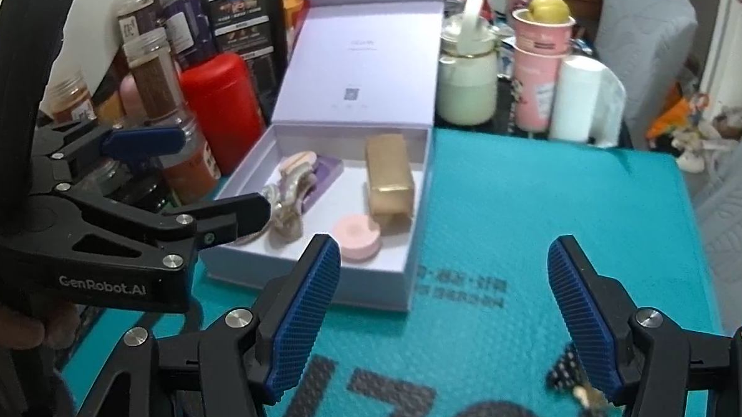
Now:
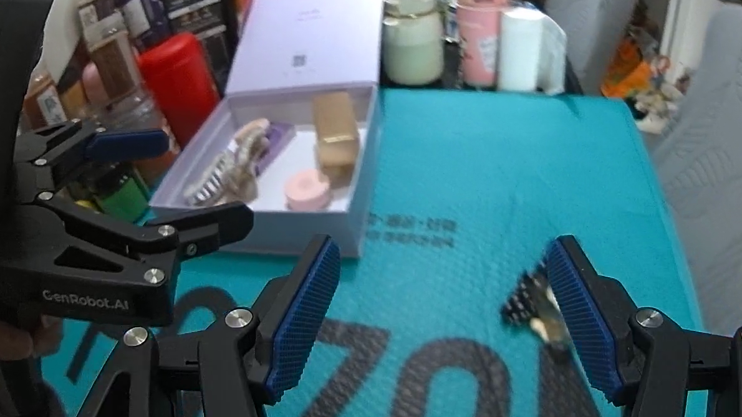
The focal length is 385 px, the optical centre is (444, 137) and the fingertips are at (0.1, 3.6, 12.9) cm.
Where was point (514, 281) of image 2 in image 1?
[561, 348]
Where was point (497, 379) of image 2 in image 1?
out of view
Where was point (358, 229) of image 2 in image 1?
[409, 282]
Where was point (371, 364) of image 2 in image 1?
out of view
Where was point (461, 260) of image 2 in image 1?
[510, 323]
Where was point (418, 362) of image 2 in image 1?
out of view
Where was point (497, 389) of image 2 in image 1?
out of view
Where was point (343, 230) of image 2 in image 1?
[394, 285]
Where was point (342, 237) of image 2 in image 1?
[390, 287]
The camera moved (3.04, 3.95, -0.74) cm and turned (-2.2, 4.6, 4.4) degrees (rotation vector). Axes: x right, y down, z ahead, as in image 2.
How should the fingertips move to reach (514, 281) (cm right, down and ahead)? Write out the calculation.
Same point in image 1: (561, 348)
Lens distortion: too large to triangulate
Depth by eye ≈ 30.7 cm
Right of the camera ≈ 6.0 cm
Down from the camera ≈ 12.2 cm
Offset = (right, down, depth) − fingertips = (6.0, 12.2, 30.7) − (0.1, 3.6, 12.9) = (5.9, 8.6, 17.8) cm
Would closing now pinch that exact spot? no
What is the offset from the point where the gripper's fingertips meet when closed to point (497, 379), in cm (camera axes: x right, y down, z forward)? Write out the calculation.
Same point in image 1: out of view, so can't triangulate
Depth by eye ≈ 23.6 cm
Right of the camera ≈ 3.8 cm
Down from the camera ≈ 17.5 cm
Offset = (right, down, depth) − fingertips = (3.8, 17.5, 23.6) − (0.1, 3.6, 12.9) = (3.7, 13.9, 10.7) cm
Would closing now pinch that exact spot? no
